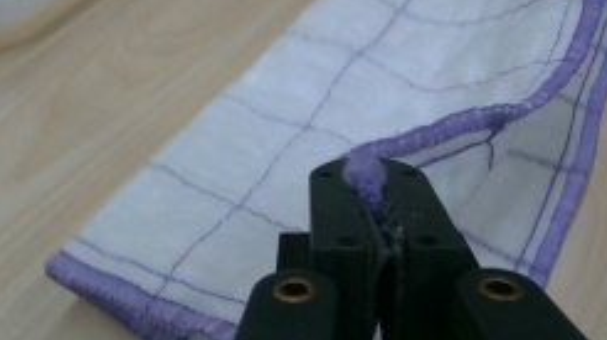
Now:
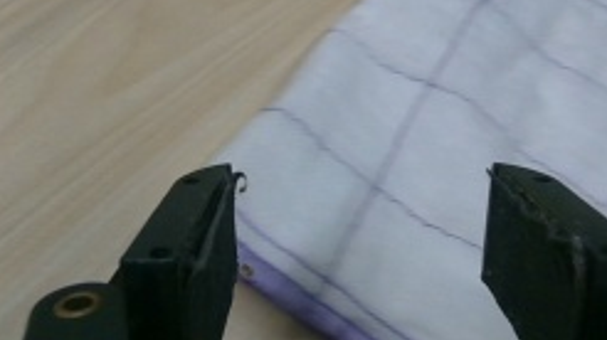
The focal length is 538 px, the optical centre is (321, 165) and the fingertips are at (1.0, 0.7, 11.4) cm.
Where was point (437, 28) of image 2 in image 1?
[315, 81]
